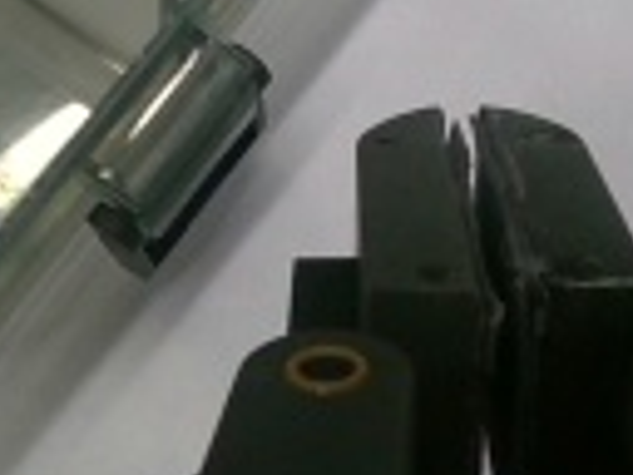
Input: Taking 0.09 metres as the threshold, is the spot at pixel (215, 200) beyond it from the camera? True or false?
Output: true
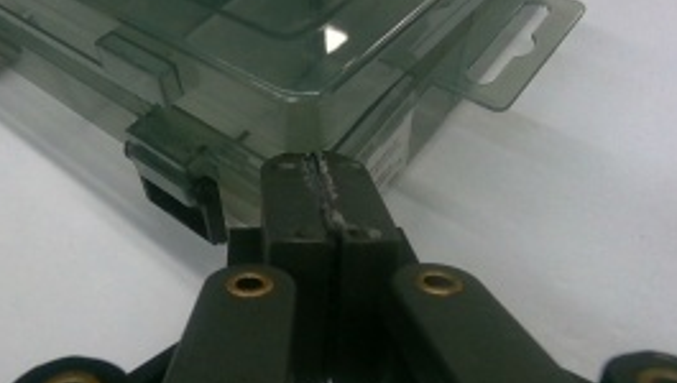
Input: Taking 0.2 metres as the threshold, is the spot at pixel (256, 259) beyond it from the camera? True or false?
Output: false
